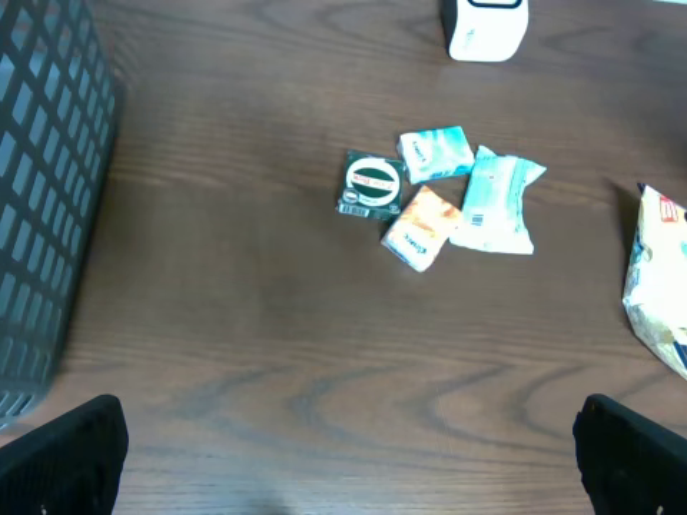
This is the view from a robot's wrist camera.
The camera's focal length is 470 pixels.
Estimate the camera's range to the spot at pixel [301, 106].
52.8 cm

please estimate depth for the spot at pixel [570, 65]
60.5 cm

Measure the straight-line distance from the spot at pixel [553, 153] to the spot at pixel [570, 65].
14.8 cm

Please compute the straight-line distance between the spot at pixel [495, 128] and the spot at pixel [46, 492].
56.6 cm

distance from camera to the spot at pixel [495, 128]?
55.3 cm

What's the straight distance from the spot at pixel [428, 228] over to the spot at pixel [301, 106]?
20.5 cm

Give me the depth of the spot at pixel [46, 492].
7.2 cm

Please identify which of the spot at pixel [553, 153] and the spot at pixel [445, 316] is nearest the camera.
the spot at pixel [445, 316]

